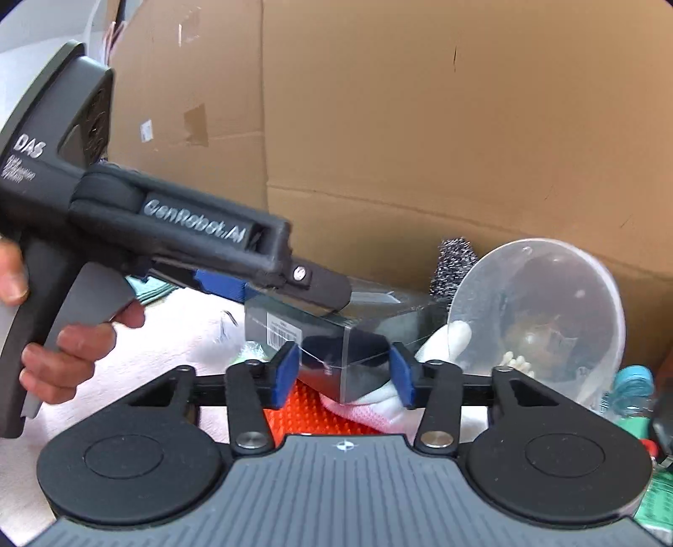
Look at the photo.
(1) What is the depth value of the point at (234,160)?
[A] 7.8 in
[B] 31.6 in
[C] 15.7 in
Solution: C
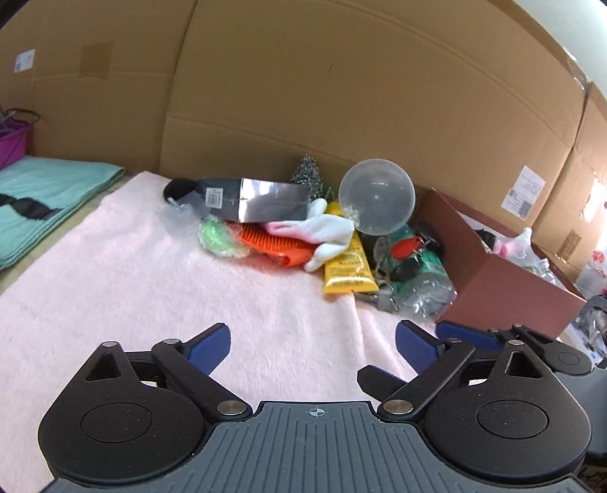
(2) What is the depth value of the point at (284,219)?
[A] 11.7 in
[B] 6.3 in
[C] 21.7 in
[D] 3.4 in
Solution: A
